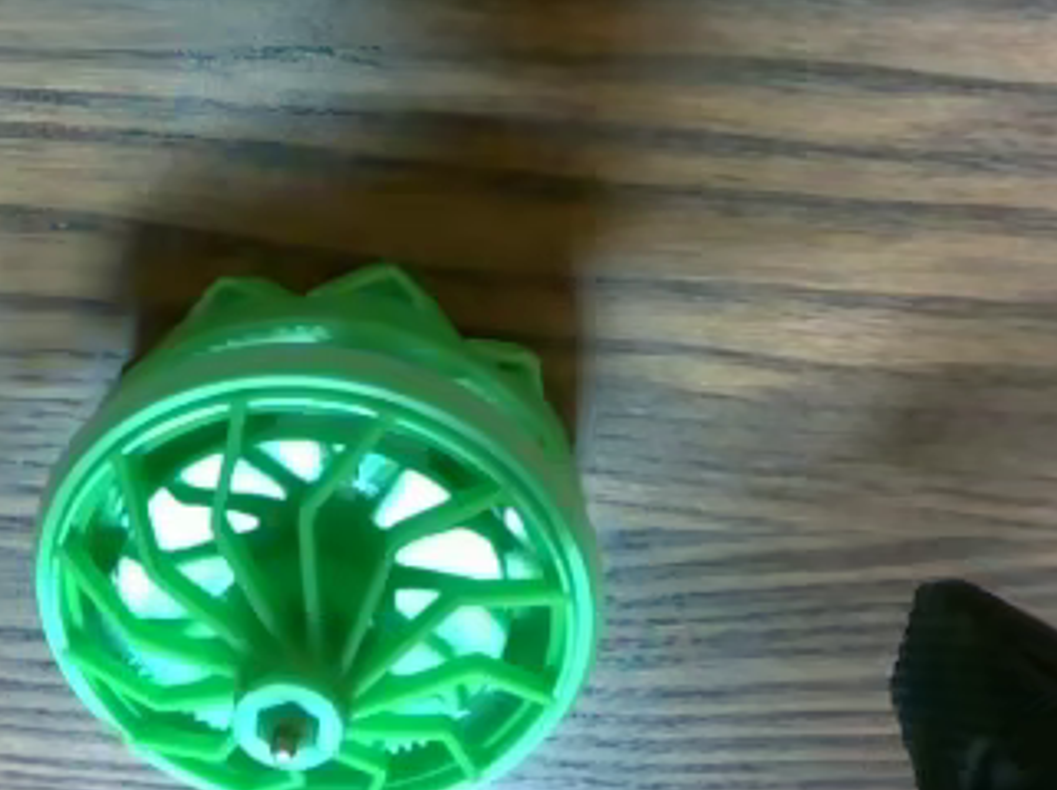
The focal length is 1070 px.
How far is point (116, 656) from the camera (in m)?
0.097
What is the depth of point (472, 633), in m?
0.093
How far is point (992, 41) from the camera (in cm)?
9.6
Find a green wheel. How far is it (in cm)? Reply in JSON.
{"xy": [314, 554], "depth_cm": 8.8}
